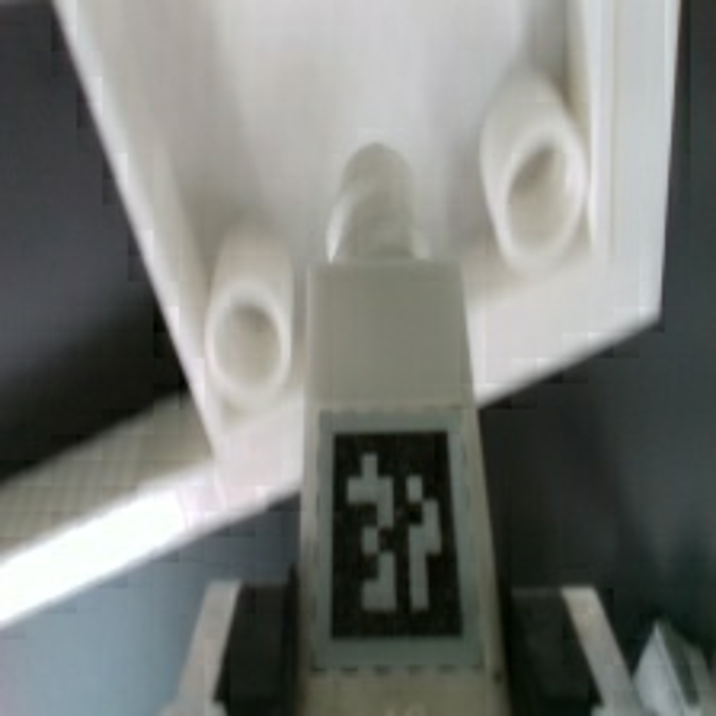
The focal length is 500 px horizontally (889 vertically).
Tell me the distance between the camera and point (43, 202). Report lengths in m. 0.200
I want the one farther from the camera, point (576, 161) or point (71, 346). point (71, 346)
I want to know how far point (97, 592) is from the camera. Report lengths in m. 0.280
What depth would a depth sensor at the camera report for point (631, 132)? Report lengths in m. 0.180
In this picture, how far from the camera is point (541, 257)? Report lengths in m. 0.195
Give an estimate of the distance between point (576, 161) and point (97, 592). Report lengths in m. 0.269
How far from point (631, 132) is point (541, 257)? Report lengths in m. 0.038
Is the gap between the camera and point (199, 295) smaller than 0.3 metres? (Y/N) Y
